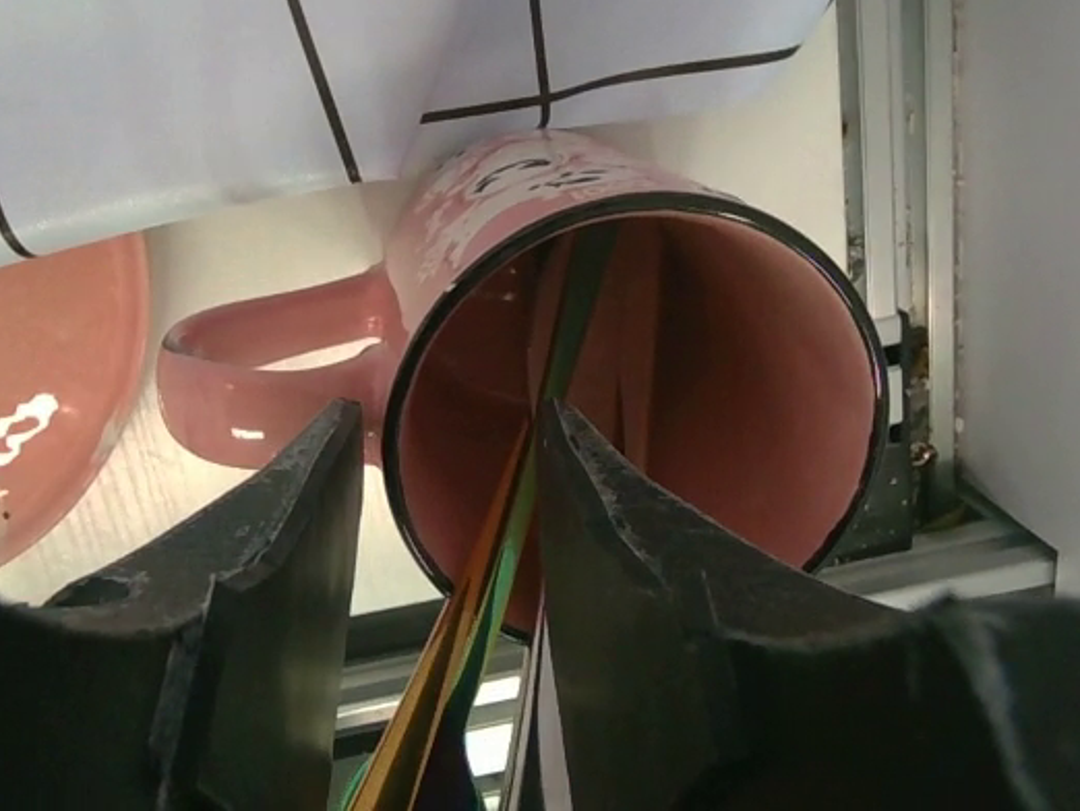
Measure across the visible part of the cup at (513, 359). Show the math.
True span ≈ 12.8 cm
Edges: (158, 384), (874, 334)
Span in the image = √((874 − 158)² + (384 − 334)²) = 718 px
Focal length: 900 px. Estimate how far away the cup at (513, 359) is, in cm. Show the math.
Depth = focal length × true span / span in the image = 900 × 12.8 / 718 = 16.0 cm
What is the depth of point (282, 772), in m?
0.078
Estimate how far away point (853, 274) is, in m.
0.292
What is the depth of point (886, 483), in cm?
32.1
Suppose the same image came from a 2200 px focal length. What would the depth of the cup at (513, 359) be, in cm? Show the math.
Depth = focal length × true span / span in the image = 2200 × 12.8 / 718 = 39.2 cm
